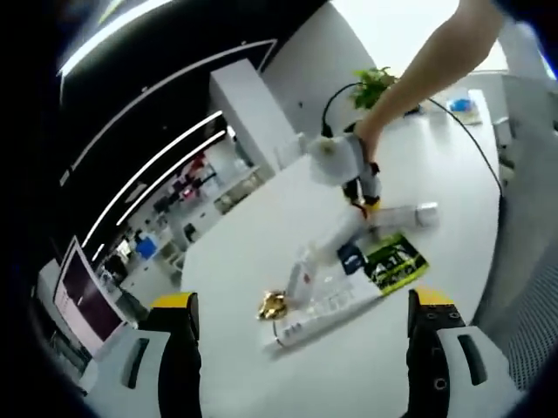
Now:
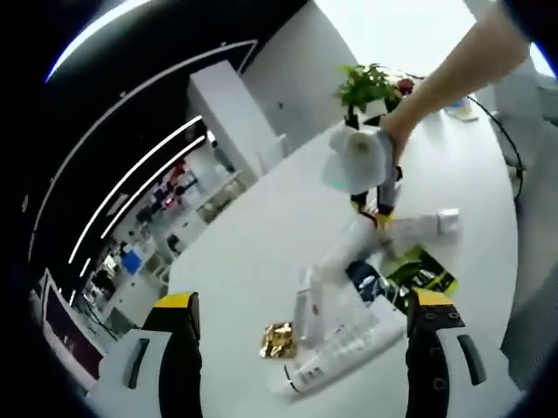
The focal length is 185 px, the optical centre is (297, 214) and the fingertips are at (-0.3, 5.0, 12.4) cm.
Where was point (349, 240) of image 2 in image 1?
[341, 225]
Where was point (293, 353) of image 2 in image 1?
[283, 315]
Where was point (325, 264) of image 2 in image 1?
[320, 245]
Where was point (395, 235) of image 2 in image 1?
[381, 223]
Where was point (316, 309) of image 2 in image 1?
[307, 278]
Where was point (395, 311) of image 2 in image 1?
[370, 282]
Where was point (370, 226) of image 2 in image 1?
[360, 215]
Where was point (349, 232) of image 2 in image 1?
[342, 219]
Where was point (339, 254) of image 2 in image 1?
[333, 238]
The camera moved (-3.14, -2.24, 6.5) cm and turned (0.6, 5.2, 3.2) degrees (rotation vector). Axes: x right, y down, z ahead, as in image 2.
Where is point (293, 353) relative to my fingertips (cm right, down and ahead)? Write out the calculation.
Match in image 1: (283, 315)
Lens distortion: too large to triangulate
Depth ≈ 20.7 cm
Right of the camera ≈ -0.6 cm
Down from the camera ≈ 19.7 cm
From the fingertips = (right, down, depth) - fingertips = (-0.6, 19.7, 20.7) - (-0.3, 5.0, 12.4) = (-0.3, 14.7, 8.3) cm
Between the fingers? no
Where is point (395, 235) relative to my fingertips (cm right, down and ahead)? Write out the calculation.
Match in image 1: (381, 223)
Lens distortion: too large to triangulate
Depth ≈ 27.1 cm
Right of the camera ≈ 16.0 cm
Down from the camera ≈ 3.4 cm
From the fingertips = (right, down, depth) - fingertips = (16.0, 3.4, 27.1) - (-0.3, 5.0, 12.4) = (16.3, -1.6, 14.7) cm
Between the fingers? no
